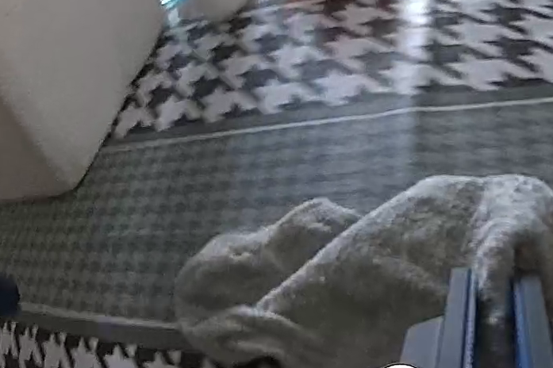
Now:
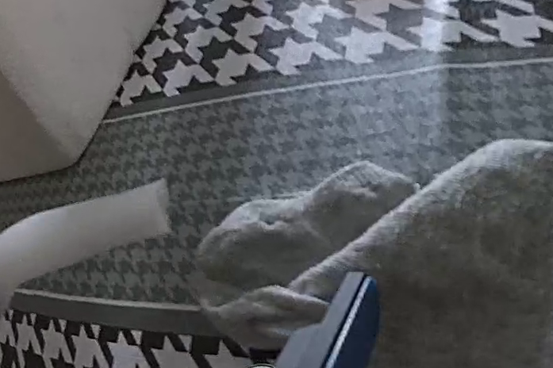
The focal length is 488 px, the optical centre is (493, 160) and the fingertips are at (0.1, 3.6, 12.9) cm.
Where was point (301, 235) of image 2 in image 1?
[265, 265]
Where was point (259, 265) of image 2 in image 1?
[228, 291]
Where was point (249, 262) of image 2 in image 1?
[219, 289]
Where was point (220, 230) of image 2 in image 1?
[195, 261]
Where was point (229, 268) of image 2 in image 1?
[202, 294]
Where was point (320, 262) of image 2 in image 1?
[280, 284]
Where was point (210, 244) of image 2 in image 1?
[187, 274]
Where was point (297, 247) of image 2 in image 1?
[260, 275]
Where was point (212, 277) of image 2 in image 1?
[188, 301]
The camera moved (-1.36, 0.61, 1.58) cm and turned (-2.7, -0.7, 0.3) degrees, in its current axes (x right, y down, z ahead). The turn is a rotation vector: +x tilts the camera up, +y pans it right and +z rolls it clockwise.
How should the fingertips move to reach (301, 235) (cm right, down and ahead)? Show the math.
Match in image 1: (265, 265)
Lens distortion: too large to triangulate
Depth by eye ≈ 14.1 cm
Right of the camera ≈ -5.9 cm
Down from the camera ≈ 2.3 cm
From the fingertips = (right, down, depth) − fingertips = (-5.9, 2.3, 14.1) − (0.1, 3.6, 12.9) = (-6.0, -1.3, 1.2) cm
Between the fingers? no
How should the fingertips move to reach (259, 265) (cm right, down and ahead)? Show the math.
Match in image 1: (228, 291)
Lens distortion: large, but it mostly cancels out here
With the camera's turn undone = (228, 291) rotated by (2.7, 0.7, -0.3) degrees = (239, 267)
Disparity in x = 239 − 259 = -20 px
Pixels from centre = 239 − 493 = -254 px
Depth = (focal length × move right − pixels from centre × move ahead) / disparity = (488 × (-1.36) − (-254) × 1.58) / (-20) = (-663.68 − (-401.32)) / (-20) = -262.36 / (-20) = 13.1 cm
Right of the camera ≈ -6.9 cm
Down from the camera ≈ 3.2 cm
From the fingertips = (right, down, depth) − fingertips = (-6.9, 3.2, 13.1) − (0.1, 3.6, 12.9) = (-7.0, -0.4, 0.2) cm
Between the fingers? no
